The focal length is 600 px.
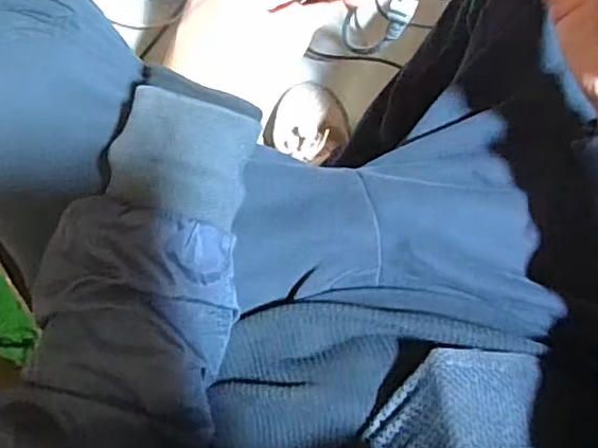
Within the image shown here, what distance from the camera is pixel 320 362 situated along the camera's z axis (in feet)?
1.274

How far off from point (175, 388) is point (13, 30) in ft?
0.827

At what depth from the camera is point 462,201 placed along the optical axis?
0.421 m

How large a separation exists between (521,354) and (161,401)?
0.217 meters

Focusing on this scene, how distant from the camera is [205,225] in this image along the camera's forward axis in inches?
13.89

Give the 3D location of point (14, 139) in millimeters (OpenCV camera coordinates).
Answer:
(-195, -59, 396)

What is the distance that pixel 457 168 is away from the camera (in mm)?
444

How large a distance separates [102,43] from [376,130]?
30.9 cm

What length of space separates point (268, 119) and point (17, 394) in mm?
559

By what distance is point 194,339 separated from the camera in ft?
1.196

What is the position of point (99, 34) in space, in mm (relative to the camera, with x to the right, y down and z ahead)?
(-146, -139, 416)

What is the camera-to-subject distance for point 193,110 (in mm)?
337

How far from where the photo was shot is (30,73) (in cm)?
38.6

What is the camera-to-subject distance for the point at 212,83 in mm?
793

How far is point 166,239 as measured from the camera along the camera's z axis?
0.333m

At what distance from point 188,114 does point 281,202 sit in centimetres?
10.5

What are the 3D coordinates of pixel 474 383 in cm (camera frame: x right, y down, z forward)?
(9.6, 8.6, 35.0)

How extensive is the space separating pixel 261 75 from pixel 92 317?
53.5cm
